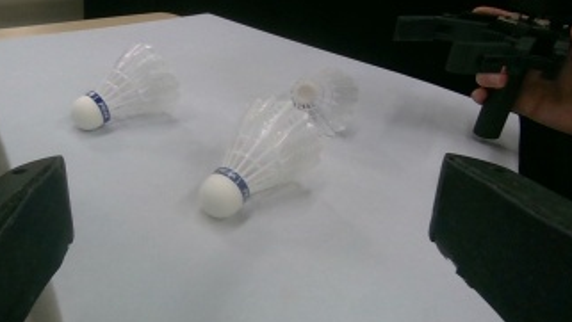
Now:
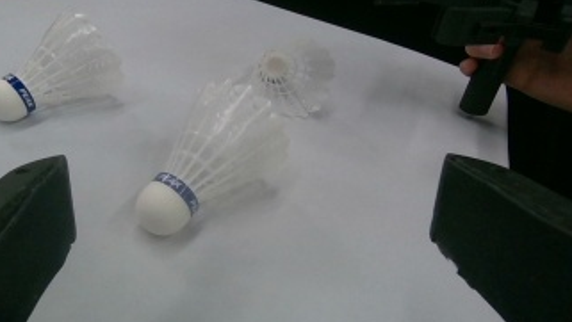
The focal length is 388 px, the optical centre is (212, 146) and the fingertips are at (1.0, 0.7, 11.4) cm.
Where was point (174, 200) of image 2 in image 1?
[231, 188]
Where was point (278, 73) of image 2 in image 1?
[308, 99]
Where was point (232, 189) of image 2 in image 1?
[274, 186]
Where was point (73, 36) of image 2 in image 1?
[143, 62]
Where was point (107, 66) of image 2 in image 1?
[168, 87]
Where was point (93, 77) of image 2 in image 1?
[156, 96]
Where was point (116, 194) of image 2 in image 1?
[180, 186]
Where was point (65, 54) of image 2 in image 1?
[135, 76]
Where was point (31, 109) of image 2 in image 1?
[106, 120]
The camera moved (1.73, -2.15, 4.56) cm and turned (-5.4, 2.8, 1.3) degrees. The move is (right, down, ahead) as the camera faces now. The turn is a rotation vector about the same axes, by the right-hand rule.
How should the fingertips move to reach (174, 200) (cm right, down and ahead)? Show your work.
In image 1: (231, 188)
Lens distortion: small
With the camera's turn undone = (231, 188) rotated by (5.4, -2.8, -1.3) degrees = (212, 151)
Disparity in y = 151 − 200 = -49 px
Pixels from centre = 151 − 146 = 5 px
Depth = (focal length × move down − pixels from centre × move ahead) / disparity = (388 × (-2.15) − 5 × 4.56) / (-49) = (-834.2 − 22.8) / (-49) = -857 / (-49) = 17.5 cm
Right of the camera = (x − centre x) × depth / focal length = (174 − 212) × 17.5 / 388 = -1.7 cm
Down from the camera = (y − centre y) × depth / focal length = (200 − 146) × 17.5 / 388 = 2.4 cm
From the fingertips = (right, down, depth) − fingertips = (-1.7, 2.4, 17.5) − (1.0, 0.7, 11.4) = (-2.7, 1.7, 6.1) cm
Between the fingers? no
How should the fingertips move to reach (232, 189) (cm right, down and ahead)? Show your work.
In image 1: (274, 186)
Lens distortion: small
With the camera's turn undone = (274, 186) rotated by (5.4, -2.8, -1.3) degrees = (255, 148)
Disparity in y = 148 − 189 = -41 px
Pixels from centre = 148 − 146 = 2 px
Depth = (focal length × move down − pixels from centre × move ahead) / disparity = (388 × (-2.15) − 2 × 4.56) / (-41) = (-834.2 − 9.12) / (-41) = -843.32 / (-41) = 20.6 cm
Right of the camera = (x − centre x) × depth / focal length = (232 − 212) × 20.6 / 388 = 1.1 cm
Down from the camera = (y − centre y) × depth / focal length = (189 − 146) × 20.6 / 388 = 2.3 cm
From the fingertips = (right, down, depth) − fingertips = (1.1, 2.3, 20.6) − (1.0, 0.7, 11.4) = (0.1, 1.6, 9.2) cm
Between the fingers? no
